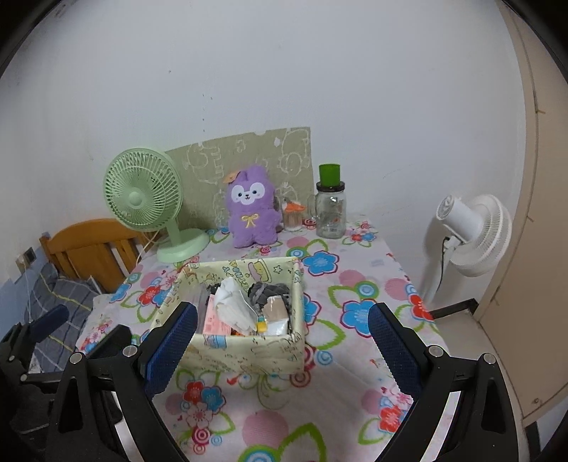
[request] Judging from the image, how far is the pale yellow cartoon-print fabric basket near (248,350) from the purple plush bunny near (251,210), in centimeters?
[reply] 38.4 cm
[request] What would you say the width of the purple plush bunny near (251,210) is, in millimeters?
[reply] 126 mm
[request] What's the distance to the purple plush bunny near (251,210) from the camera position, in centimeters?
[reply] 54.7 cm
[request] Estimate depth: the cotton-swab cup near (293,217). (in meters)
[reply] 0.596 m
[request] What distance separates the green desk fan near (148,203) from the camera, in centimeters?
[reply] 42.1 cm
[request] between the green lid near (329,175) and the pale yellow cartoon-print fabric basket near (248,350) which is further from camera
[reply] the green lid
